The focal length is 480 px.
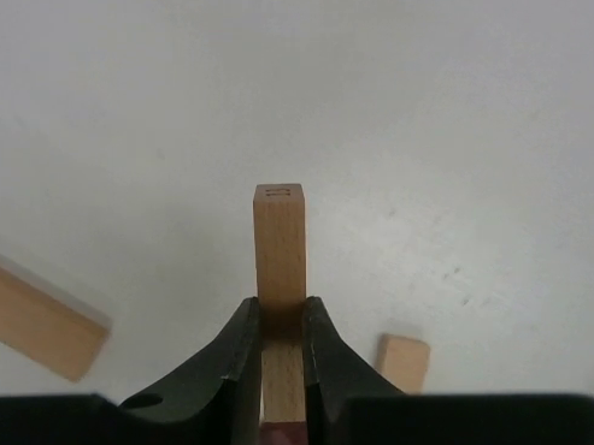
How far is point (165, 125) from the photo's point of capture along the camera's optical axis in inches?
10.19

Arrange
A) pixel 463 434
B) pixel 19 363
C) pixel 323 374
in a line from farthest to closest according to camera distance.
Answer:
pixel 19 363 > pixel 323 374 > pixel 463 434

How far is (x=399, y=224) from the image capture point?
0.26m

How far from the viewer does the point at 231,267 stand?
0.26 m

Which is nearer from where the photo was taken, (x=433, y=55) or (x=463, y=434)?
(x=463, y=434)

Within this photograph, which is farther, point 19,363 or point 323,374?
point 19,363

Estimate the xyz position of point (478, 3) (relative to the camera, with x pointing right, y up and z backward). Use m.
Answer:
(0.101, 0.122, -0.267)

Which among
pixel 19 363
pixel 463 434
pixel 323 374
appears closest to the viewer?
pixel 463 434

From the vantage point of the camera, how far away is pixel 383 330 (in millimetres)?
261

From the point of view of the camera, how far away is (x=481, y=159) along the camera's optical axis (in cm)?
26.6

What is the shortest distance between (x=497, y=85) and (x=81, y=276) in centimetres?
25.1

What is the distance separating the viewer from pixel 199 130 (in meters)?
0.26

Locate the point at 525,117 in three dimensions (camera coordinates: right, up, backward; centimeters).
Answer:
(12.8, 5.9, -26.7)

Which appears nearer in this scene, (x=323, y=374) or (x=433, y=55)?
(x=323, y=374)

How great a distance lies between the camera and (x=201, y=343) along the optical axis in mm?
257

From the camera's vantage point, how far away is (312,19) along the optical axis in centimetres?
26.3

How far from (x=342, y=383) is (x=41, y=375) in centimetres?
23.3

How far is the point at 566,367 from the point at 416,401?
284 mm

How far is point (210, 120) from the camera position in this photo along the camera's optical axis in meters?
0.26

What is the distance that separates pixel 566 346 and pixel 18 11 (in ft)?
1.16

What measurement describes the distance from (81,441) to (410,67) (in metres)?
0.26

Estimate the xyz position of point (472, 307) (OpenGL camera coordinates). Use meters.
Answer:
(0.099, -0.048, -0.264)

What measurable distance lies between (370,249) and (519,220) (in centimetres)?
8.7
